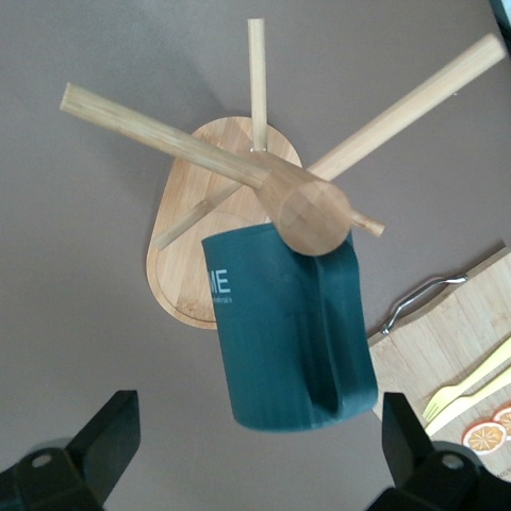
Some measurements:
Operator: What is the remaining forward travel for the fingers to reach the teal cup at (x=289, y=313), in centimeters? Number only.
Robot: 1.9
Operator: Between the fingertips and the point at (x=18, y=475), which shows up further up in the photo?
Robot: the fingertips
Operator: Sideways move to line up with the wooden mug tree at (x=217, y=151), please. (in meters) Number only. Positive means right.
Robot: -0.016
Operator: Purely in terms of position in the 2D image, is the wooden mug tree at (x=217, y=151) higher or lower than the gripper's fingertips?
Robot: higher
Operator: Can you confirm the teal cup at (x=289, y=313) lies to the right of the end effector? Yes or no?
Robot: yes
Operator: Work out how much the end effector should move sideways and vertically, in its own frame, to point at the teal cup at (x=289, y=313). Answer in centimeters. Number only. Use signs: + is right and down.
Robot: (1.1, -3.7)
